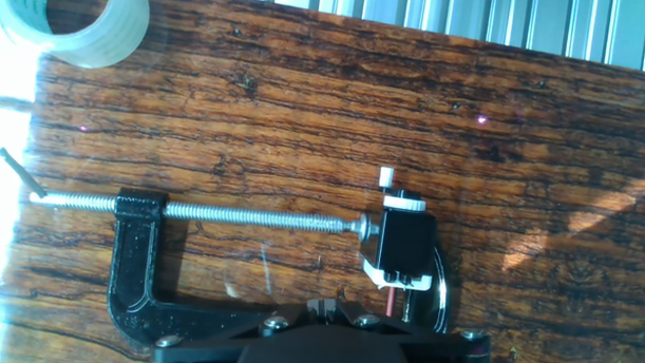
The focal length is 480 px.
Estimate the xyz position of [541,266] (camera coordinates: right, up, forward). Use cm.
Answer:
(20.6, -8.0, 44.9)

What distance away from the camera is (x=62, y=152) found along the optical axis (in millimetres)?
421

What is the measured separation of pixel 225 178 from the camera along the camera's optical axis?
43.0cm

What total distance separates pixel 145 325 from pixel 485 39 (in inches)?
15.66

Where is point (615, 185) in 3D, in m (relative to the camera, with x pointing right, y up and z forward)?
(0.281, -0.004, 0.453)

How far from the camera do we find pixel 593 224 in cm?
45.2

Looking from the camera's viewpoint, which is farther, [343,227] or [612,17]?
[612,17]

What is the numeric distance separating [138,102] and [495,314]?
1.241 feet

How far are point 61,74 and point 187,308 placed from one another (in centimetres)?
23.1

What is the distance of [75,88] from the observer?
1.380 feet

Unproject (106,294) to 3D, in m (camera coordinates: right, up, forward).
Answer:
(-0.189, -0.099, 0.424)

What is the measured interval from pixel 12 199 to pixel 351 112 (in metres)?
0.304

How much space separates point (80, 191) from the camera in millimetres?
422

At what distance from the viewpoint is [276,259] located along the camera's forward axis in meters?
0.432

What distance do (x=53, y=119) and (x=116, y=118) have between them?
0.174ft

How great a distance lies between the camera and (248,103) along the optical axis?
0.431m

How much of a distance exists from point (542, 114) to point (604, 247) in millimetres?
141

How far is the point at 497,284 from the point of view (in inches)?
17.58

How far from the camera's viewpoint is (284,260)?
0.433 metres
